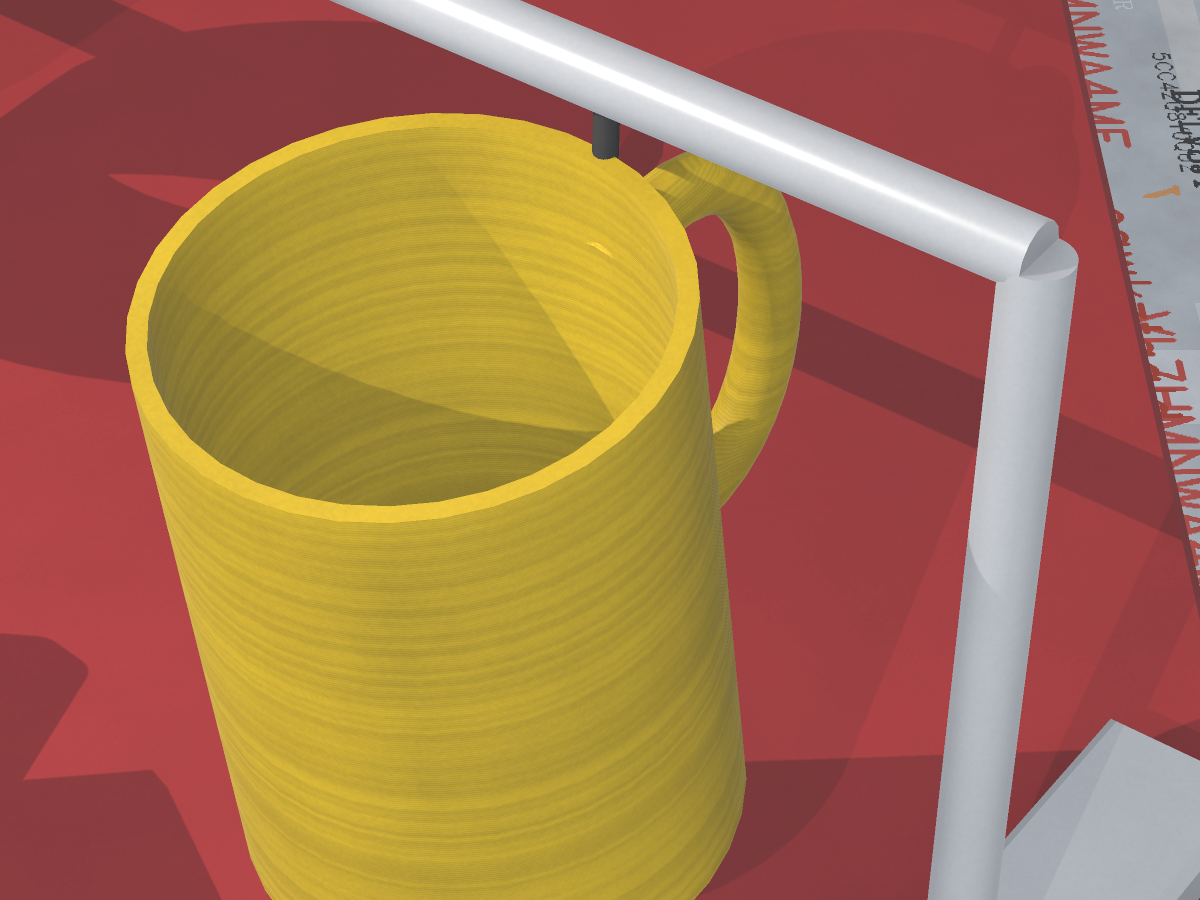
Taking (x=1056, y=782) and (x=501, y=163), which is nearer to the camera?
(x=501, y=163)

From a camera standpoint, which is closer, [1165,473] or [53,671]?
[53,671]

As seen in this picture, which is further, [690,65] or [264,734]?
[690,65]

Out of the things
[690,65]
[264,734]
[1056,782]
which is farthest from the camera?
[690,65]

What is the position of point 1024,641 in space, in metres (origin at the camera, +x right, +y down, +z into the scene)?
(0.061, 0.027, 0.560)

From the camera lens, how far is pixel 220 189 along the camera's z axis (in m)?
0.56

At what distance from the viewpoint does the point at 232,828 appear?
2.185ft

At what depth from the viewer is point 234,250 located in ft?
1.85

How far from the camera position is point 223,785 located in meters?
0.67

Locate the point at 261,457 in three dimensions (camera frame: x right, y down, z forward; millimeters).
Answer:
(-51, 1, 593)

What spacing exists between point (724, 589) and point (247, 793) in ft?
0.26

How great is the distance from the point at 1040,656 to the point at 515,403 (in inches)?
5.57

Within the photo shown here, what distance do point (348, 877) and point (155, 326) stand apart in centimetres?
8.9

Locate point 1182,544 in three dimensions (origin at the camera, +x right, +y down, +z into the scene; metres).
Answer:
(0.108, 0.018, 0.728)

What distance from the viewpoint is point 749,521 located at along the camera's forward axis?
28.75 inches

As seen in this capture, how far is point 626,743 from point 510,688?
2.7 centimetres

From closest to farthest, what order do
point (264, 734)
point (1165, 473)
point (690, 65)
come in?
1. point (264, 734)
2. point (1165, 473)
3. point (690, 65)

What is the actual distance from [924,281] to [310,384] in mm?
224

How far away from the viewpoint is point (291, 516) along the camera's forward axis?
1.693ft

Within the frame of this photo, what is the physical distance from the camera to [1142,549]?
72.7cm

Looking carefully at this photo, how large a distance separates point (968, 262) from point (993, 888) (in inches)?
4.59

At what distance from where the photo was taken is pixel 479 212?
0.58 m

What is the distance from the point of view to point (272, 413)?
59.1cm
